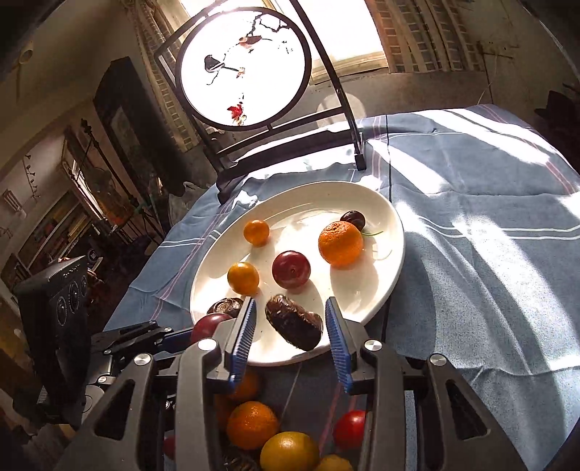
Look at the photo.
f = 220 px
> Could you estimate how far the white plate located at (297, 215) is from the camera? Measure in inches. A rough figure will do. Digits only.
13
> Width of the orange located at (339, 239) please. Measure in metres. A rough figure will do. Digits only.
0.04
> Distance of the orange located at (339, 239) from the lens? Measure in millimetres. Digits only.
206
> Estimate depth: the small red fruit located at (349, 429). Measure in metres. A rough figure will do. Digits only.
0.10
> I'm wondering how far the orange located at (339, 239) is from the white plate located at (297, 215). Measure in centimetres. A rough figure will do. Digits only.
12
